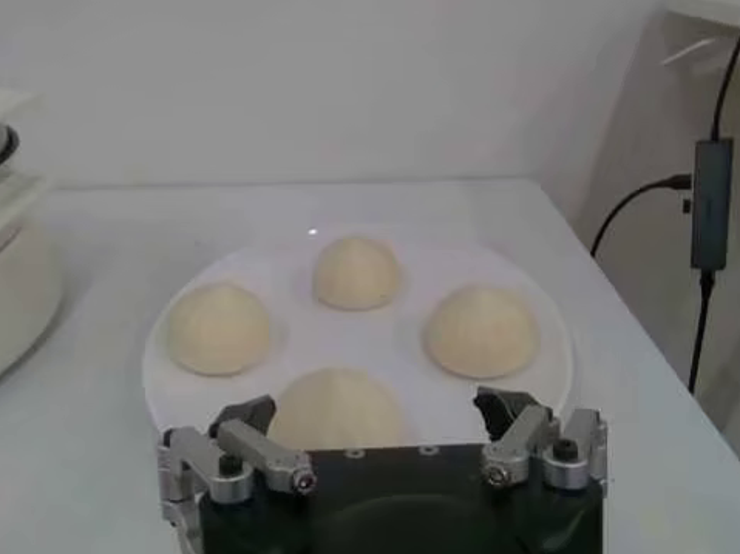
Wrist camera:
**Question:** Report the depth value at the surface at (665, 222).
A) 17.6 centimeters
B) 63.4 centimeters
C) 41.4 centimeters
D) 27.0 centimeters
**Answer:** B) 63.4 centimeters

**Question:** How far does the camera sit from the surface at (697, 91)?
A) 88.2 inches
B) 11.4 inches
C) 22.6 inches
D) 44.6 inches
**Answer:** C) 22.6 inches

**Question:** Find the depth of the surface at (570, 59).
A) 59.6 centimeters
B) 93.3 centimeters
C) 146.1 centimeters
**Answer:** A) 59.6 centimeters

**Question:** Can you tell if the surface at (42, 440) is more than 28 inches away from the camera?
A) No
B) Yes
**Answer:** A) No

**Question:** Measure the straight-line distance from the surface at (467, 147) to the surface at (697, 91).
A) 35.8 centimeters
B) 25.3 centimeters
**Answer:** B) 25.3 centimeters

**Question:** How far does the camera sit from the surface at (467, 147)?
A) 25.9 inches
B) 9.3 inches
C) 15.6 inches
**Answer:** A) 25.9 inches

